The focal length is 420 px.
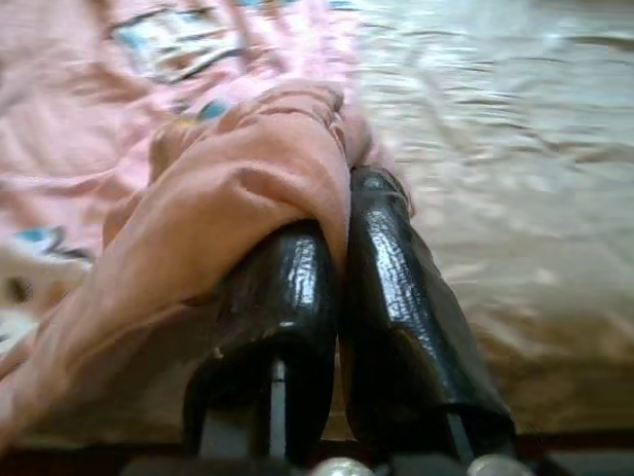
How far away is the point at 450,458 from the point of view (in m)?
0.06

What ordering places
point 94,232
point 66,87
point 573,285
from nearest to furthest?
point 94,232 < point 573,285 < point 66,87

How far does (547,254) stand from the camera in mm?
468

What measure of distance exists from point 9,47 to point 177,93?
247 mm

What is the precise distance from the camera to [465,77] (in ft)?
2.20

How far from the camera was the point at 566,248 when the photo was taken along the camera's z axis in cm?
47.6

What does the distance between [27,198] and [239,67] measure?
1.061 feet

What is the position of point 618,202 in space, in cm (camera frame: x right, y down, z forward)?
(38.7, -4.6, 52.8)

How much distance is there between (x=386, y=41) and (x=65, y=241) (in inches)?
23.60

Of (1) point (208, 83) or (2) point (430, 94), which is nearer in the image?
(1) point (208, 83)

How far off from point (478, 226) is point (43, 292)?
45.1cm

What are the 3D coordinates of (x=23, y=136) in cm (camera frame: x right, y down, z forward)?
(-31.2, -10.8, 42.5)

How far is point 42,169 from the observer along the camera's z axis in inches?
15.90

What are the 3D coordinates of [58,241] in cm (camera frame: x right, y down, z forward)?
(-24.0, 0.3, 37.1)

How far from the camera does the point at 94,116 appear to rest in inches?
19.27

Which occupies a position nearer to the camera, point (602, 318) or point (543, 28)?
point (602, 318)

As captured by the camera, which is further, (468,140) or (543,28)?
(543,28)

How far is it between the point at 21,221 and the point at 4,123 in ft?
0.48

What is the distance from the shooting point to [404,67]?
668 millimetres

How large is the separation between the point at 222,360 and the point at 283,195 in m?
0.03

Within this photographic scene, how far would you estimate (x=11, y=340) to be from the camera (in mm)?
328

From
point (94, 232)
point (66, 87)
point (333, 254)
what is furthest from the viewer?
point (66, 87)

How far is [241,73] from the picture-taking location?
0.56m
